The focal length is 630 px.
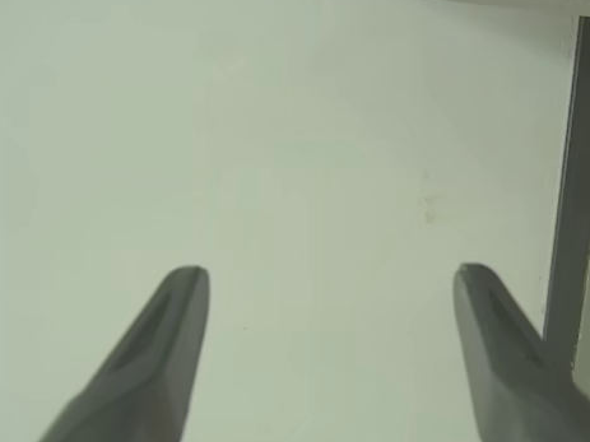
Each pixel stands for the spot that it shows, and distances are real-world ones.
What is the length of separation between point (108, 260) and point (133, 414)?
0.56 meters

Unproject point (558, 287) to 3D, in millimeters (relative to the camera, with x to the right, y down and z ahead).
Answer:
(317, 79, 718)

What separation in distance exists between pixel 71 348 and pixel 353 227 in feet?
1.02

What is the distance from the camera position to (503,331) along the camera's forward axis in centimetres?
9.1

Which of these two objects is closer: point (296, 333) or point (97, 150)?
point (97, 150)

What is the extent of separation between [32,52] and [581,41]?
0.51 m

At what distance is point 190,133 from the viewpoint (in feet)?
1.92

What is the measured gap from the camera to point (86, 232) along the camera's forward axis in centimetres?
60.4

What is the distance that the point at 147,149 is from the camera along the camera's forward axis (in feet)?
1.92

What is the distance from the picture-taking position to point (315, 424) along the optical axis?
28.96 inches

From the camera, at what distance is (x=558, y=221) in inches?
27.01

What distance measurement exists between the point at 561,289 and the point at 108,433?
73.0 centimetres

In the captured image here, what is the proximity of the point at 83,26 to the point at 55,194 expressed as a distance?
0.490 ft

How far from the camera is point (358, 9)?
569 millimetres

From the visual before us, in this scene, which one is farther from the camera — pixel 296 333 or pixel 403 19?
pixel 296 333

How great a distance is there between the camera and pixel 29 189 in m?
0.58

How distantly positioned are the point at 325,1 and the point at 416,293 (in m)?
0.32

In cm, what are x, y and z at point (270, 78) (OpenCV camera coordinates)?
(-2.0, -12.8, 57.9)

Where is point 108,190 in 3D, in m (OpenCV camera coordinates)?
(-0.168, -0.027, 0.592)

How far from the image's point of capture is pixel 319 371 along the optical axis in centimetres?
70.7
